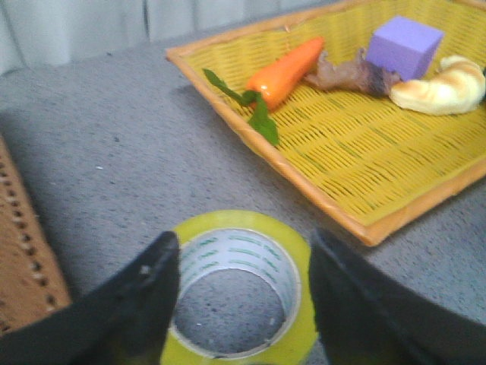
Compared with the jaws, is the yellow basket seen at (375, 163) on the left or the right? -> Pretty sure it's right.
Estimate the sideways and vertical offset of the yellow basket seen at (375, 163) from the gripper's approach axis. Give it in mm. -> The gripper should go 131 mm to the right and 51 mm down.
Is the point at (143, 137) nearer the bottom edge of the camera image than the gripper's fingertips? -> No.
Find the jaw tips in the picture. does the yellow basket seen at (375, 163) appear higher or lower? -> The yellow basket seen at (375, 163) is higher in the picture.
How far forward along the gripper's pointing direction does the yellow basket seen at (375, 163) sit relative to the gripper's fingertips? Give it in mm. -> 241 mm from the fingertips.
